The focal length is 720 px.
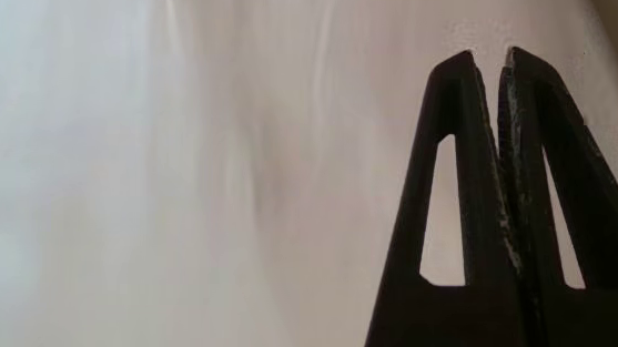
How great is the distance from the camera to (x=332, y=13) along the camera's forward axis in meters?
0.357

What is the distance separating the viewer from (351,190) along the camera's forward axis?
0.320 m

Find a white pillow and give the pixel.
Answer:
[232, 88]

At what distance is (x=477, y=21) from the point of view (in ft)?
1.177

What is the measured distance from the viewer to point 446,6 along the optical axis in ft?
1.179

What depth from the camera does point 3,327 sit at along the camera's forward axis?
0.479 metres
